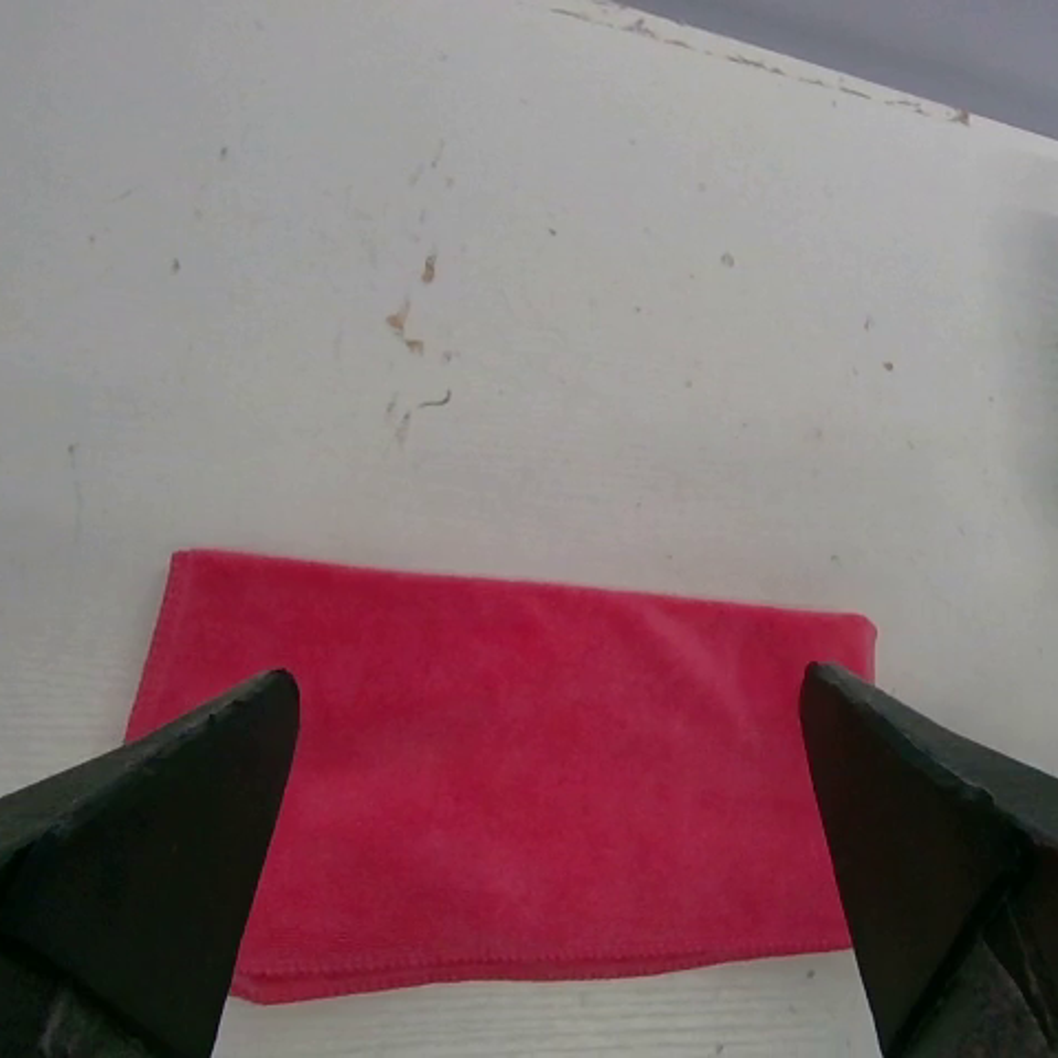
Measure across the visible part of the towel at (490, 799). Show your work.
Real size ~ 14.9 cm
Endpoints: (475, 976), (510, 583)
Apparent size = sqrt((510 - 475)**2 + (976 - 583)**2) = 395 px
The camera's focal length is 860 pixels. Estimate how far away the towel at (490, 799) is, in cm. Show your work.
Depth = focal length * real size / apparent size = 860 * 14.9 / 395 = 32.4 cm
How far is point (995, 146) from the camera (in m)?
0.567
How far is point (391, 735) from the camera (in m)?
0.326
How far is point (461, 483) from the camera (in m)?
0.372
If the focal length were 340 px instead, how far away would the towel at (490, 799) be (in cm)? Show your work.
Depth = focal length * real size / apparent size = 340 * 14.9 / 395 = 12.8 cm
